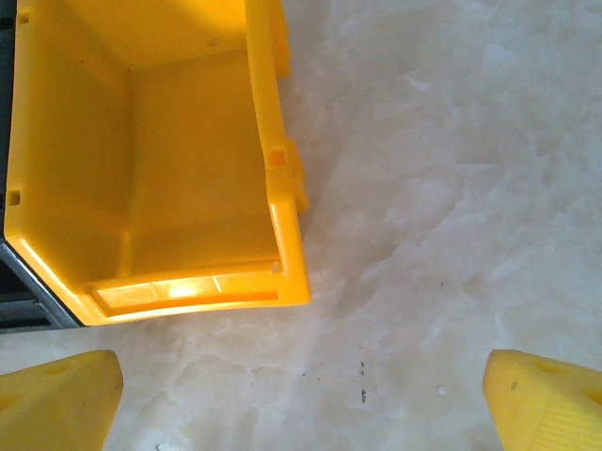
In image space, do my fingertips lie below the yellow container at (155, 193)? yes
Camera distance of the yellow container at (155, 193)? 23.0 cm
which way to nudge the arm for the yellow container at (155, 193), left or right left
